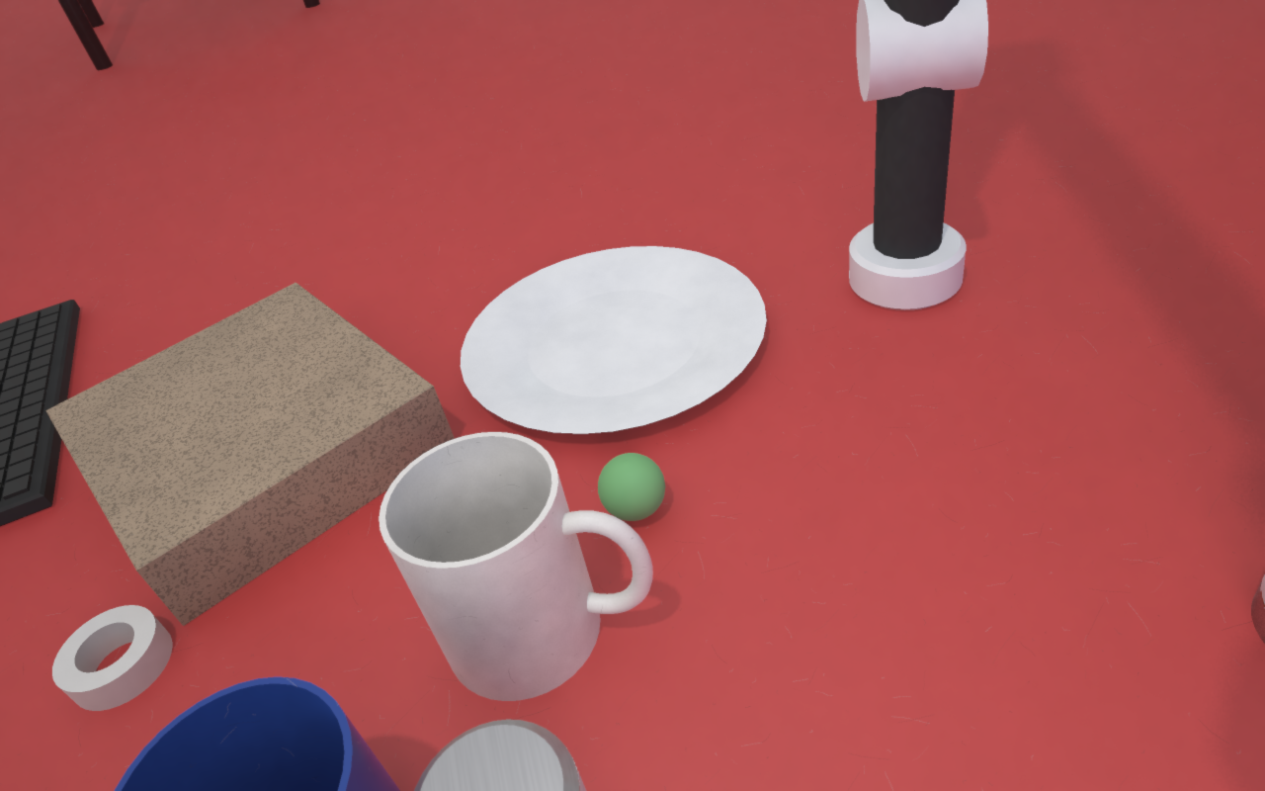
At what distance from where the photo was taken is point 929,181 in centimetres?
57.2

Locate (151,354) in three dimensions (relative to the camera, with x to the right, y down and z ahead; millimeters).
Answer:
(-417, -36, 741)

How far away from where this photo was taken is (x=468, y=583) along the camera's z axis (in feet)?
1.211

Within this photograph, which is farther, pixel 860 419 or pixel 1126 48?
pixel 1126 48

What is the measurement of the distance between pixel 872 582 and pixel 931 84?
1.003 ft

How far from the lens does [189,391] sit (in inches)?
23.31

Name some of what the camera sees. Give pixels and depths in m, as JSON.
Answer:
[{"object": "plate", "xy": [613, 339], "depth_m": 0.644}, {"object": "mug", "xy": [513, 591], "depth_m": 0.380}]

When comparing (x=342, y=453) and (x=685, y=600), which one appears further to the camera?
(x=342, y=453)

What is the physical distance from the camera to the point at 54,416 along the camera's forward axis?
0.594 m

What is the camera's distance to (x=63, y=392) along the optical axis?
703 millimetres

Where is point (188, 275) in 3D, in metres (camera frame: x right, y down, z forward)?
(-0.439, -0.119, 0.845)

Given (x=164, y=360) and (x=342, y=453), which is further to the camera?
(x=164, y=360)

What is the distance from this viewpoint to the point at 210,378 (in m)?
0.600

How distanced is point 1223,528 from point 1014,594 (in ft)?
0.386

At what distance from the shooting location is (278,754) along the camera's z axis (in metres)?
0.369

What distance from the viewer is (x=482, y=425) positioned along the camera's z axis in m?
0.598

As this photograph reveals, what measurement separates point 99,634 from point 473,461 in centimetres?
25.1

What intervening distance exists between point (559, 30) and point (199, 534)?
1.003 meters
